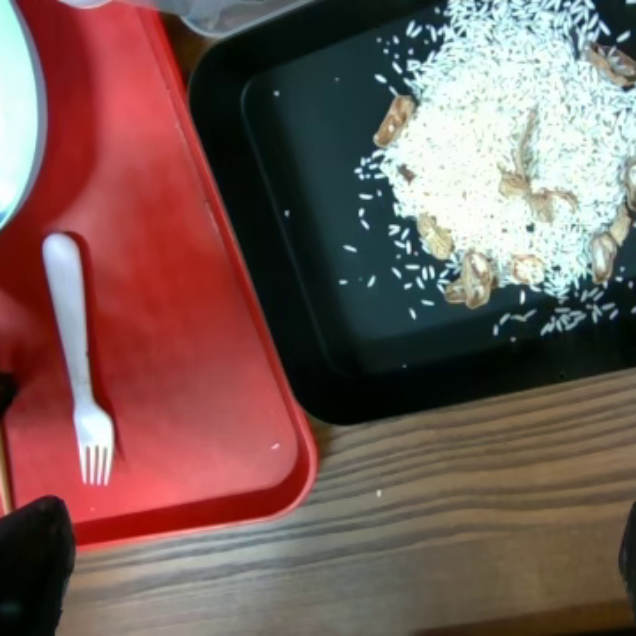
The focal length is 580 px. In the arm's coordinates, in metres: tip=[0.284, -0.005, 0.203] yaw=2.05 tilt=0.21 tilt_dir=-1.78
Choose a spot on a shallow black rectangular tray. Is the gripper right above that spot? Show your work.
Shallow black rectangular tray: at (287, 121)
Spot straight below the gripper: (414, 266)
Offset right in the image: about -0.065 m
Offset up in the image: about 0.070 m
Image right, in the arm's axes = (cos(yaw), sin(yaw)) = (cos(2.05), sin(2.05)) = (-0.461, 0.887)
Image up, in the arm's axes = (-sin(yaw), cos(yaw)) = (-0.887, -0.461)
Move = offset right * image right + offset up * image up = -0.065 * (-0.461, 0.887) + 0.070 * (-0.887, -0.461) = (-0.032, -0.090) m
Goal = tip + move = (0.284, -0.005) + (-0.032, -0.090) = (0.252, -0.095) m
Distance to move = sqrt((-0.032)^2 + (-0.090)^2) = 0.096 m
Lined up (within 0.02 m)? 0.096 >= 0.02, so no
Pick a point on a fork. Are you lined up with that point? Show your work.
Fork: at (59, 246)
Spot straight below the gripper: (414, 266)
Offset right in the image: about -0.199 m
Offset up in the image: about 0.003 m
Image right, in the arm's axes = (cos(yaw), sin(yaw)) = (cos(2.05), sin(2.05)) = (-0.461, 0.887)
Image up, in the arm's axes = (-sin(yaw), cos(yaw)) = (-0.887, -0.461)
Move = offset right * image right + offset up * image up = -0.199 * (-0.461, 0.887) + 0.003 * (-0.887, -0.461) = (0.089, -0.178) m
Goal = tip + move = (0.284, -0.005) + (0.089, -0.178) = (0.373, -0.183) m
Distance to move = sqrt(0.089^2 + (-0.178)^2) = 0.199 m
Lined up (within 0.02 m)? 0.199 >= 0.02, so no
